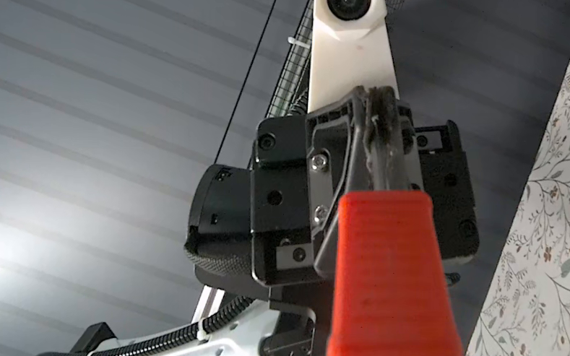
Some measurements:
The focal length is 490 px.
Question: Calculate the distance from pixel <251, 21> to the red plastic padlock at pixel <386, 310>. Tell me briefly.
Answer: Just about 0.685 metres.

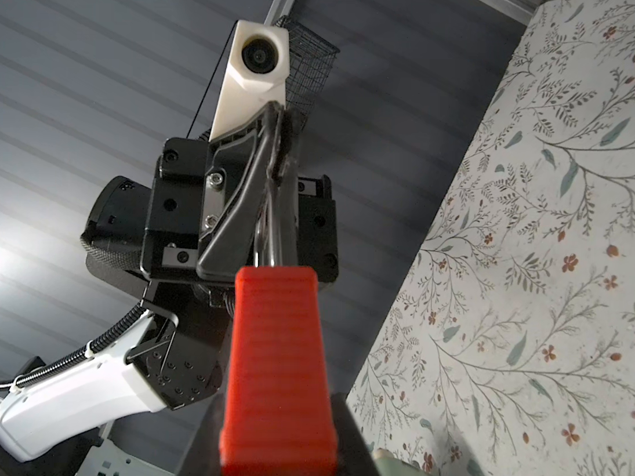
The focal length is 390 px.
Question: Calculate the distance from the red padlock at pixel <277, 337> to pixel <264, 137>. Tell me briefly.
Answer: Just about 0.071 metres.

